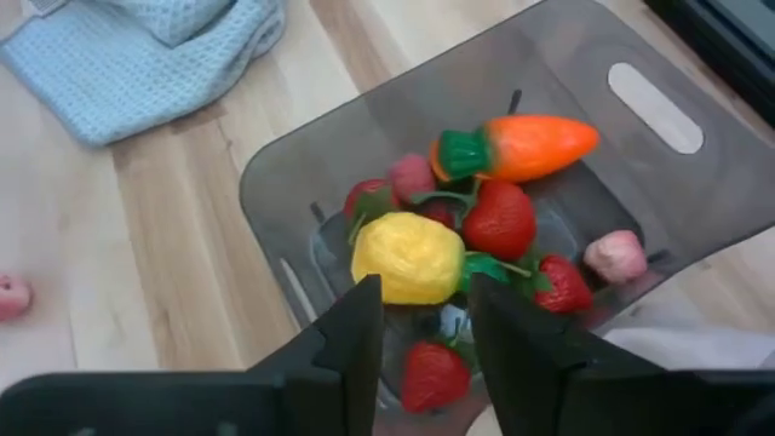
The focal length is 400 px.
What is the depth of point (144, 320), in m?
0.229
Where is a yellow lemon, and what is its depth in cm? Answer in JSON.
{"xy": [406, 257], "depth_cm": 18.7}
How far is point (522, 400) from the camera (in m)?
0.075
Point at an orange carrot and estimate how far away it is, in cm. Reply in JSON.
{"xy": [521, 144], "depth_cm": 21.6}
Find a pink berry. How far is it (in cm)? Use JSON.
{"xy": [614, 253], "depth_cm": 20.5}
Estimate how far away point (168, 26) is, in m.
0.275
